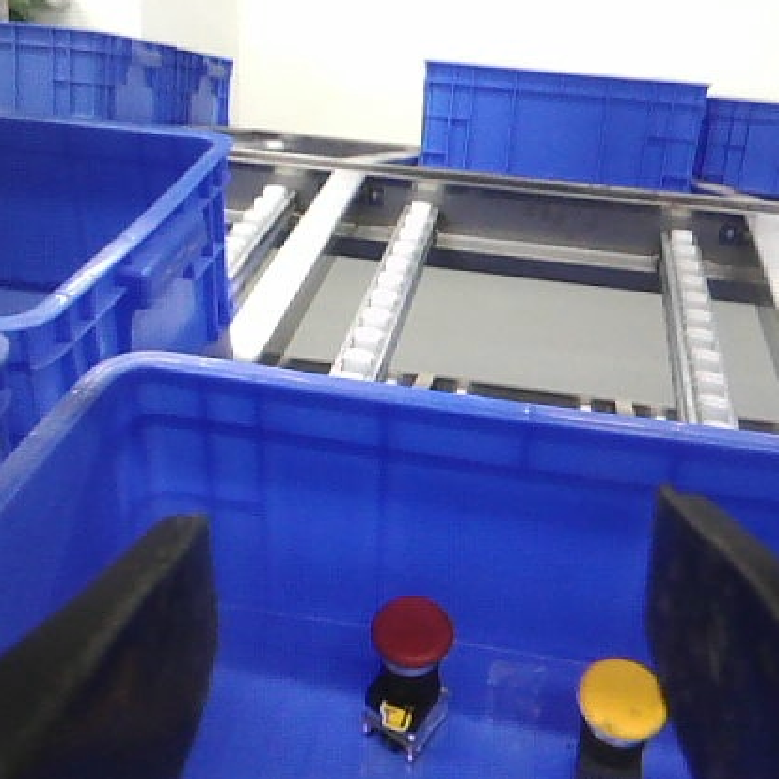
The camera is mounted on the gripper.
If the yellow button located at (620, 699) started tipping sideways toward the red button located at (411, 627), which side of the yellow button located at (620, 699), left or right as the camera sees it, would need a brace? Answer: left
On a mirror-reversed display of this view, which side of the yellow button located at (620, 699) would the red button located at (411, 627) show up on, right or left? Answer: right
